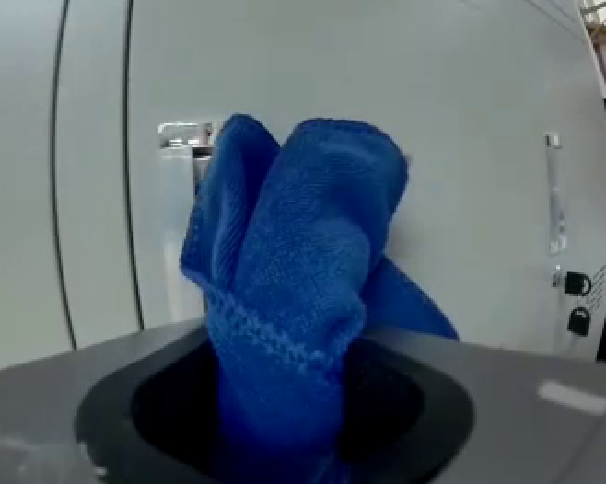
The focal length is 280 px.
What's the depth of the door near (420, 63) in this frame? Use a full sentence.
The photo places the door near (420, 63) at a depth of 13.6 centimetres.

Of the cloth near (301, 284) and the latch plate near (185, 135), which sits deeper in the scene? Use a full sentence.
Ranking the cloth near (301, 284) and the latch plate near (185, 135) by depth, the farther comes out as the latch plate.

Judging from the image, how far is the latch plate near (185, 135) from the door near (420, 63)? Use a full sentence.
The 3D distance between the latch plate near (185, 135) and the door near (420, 63) comes to 13.8 centimetres.

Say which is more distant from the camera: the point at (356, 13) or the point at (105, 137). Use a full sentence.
Between the point at (356, 13) and the point at (105, 137), the greater distance from the camera belongs to the point at (356, 13).

